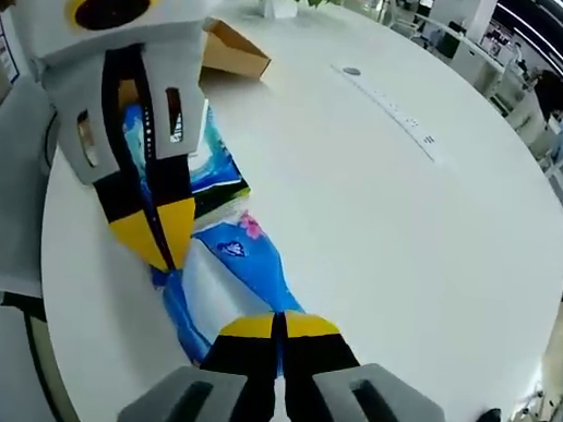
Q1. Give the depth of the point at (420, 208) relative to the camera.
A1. 0.243 m

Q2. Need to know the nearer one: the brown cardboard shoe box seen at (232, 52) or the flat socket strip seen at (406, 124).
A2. the brown cardboard shoe box

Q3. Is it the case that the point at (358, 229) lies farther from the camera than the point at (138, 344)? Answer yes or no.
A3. yes

